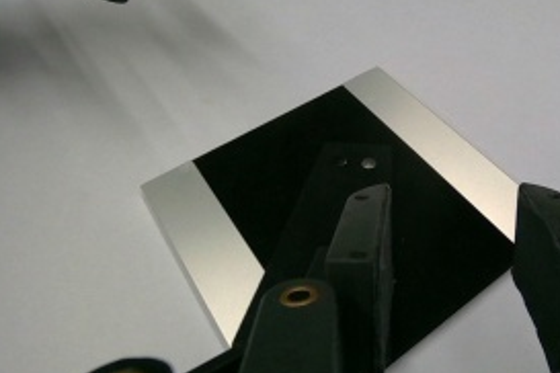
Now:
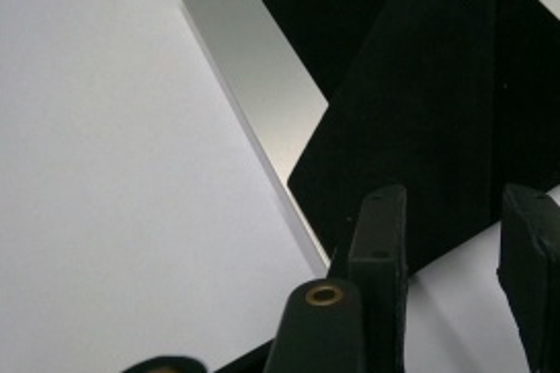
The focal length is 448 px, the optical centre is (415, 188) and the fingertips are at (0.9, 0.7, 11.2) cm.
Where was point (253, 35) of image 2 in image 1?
[202, 215]
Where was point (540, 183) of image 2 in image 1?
[432, 320]
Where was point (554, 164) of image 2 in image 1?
[443, 304]
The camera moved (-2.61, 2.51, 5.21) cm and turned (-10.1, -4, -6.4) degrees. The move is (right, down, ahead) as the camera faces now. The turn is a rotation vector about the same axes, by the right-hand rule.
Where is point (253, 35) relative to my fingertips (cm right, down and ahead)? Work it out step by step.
Match in image 1: (202, 215)
Lens distortion: small
With the camera's turn undone = (202, 215) rotated by (10.1, 4, 6.4) degrees = (240, 114)
Shift in y = 114 - 35 = 79 px
Pixels from centre = 114 - 188 = -74 px
Depth = (focal length * move down - pixels from centre * move ahead) / shift = (448 * 2.51 - (-74) * 5.21) / 79 = (1124.48 - (-385.54)) / 79 = 1510.02 / 79 = 19.1 cm
Right of the camera = (x - centre x) * depth / focal length = (253 - 415) * 19.1 / 448 = -6.9 cm
Down from the camera = (y - centre y) * depth / focal length = (35 - 188) * 19.1 / 448 = -6.5 cm
From the fingertips = (right, down, depth) - fingertips = (-6.9, -6.5, 19.1) - (0.9, 0.7, 11.2) = (-7.8, -7.2, 7.9) cm
Would the fingertips close on that exact spot? no
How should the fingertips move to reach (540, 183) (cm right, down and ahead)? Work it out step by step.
Match in image 1: (432, 320)
Lens distortion: small
With the camera's turn undone = (432, 320) rotated by (10.1, 4, 6.4) degrees = (452, 241)
Shift in x = 452 - 540 = -88 px
Pixels from centre = 452 - 415 = 37 px
Depth = (focal length * move right - pixels from centre * move ahead) / shift = (448 * (-2.61) - 37 * 5.21) / (-88) = (-1169.28 - 192.77) / (-88) = -1362.05 / (-88) = 15.5 cm
Right of the camera = (x - centre x) * depth / focal length = (540 - 415) * 15.5 / 448 = 4.3 cm
Down from the camera = (y - centre y) * depth / focal length = (183 - 188) * 15.5 / 448 = -0.2 cm
From the fingertips = (right, down, depth) - fingertips = (4.3, -0.2, 15.5) - (0.9, 0.7, 11.2) = (3.4, -0.9, 4.3) cm
Would the fingertips close on that exact spot? no
